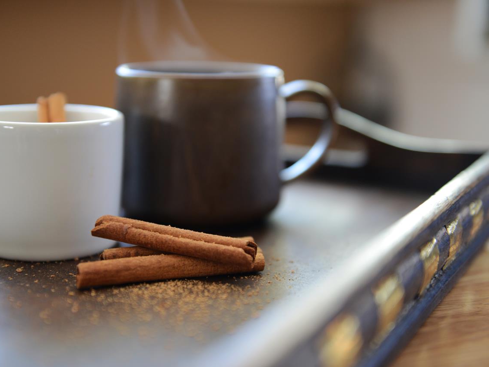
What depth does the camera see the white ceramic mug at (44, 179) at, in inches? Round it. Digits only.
15
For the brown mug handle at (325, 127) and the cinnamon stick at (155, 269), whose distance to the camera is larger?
brown mug handle
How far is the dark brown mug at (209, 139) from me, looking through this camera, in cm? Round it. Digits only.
41
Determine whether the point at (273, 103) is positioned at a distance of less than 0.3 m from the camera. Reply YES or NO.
NO.
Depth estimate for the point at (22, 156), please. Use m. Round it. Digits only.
0.37
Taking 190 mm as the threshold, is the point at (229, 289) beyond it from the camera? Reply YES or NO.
YES.
